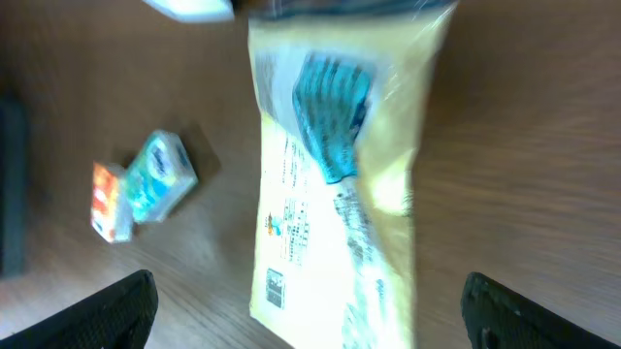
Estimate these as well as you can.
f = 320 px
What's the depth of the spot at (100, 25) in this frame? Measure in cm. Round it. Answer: 40 centimetres
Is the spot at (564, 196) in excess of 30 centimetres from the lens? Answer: no
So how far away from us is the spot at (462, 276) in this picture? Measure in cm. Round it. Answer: 18 centimetres
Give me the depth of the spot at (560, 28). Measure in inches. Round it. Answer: 6 inches
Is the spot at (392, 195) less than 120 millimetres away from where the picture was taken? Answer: no
